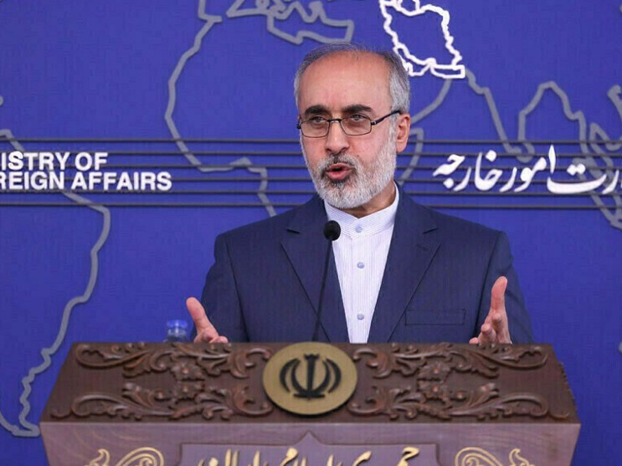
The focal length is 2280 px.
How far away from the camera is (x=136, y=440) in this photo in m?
3.17

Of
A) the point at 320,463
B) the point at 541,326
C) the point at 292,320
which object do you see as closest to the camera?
the point at 320,463

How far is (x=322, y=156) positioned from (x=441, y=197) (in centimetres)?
245

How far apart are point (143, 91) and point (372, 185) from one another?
2.43 m

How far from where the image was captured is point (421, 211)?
5.27 m

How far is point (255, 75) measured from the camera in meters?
7.34

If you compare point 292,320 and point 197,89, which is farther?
point 197,89

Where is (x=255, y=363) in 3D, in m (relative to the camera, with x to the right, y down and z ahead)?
(-0.08, 0.19, 3.29)

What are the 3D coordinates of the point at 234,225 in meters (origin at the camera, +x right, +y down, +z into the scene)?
(-0.24, -0.02, 7.32)

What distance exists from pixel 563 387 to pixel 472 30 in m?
4.14

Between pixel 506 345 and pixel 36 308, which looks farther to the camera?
pixel 36 308

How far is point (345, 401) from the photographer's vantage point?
126 inches

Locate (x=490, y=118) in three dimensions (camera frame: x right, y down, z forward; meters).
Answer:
(0.57, -0.37, 7.29)

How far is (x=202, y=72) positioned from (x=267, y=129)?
28 centimetres

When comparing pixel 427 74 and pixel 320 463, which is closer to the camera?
pixel 320 463

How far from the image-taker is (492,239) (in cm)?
516

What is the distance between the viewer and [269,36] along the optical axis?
7.36 metres

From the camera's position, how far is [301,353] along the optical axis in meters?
3.25

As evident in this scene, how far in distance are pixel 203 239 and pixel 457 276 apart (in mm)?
2451

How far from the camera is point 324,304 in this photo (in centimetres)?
480

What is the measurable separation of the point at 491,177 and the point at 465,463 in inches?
166

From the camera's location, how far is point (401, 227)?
510cm

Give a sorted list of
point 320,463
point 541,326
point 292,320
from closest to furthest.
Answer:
point 320,463 → point 292,320 → point 541,326
